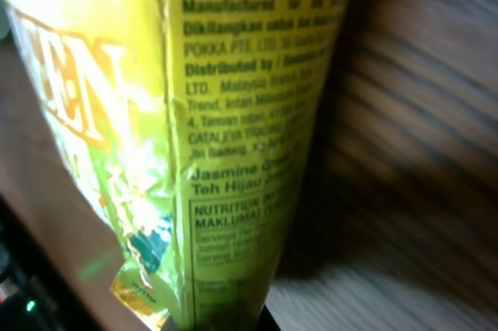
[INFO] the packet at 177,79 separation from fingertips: 7 centimetres
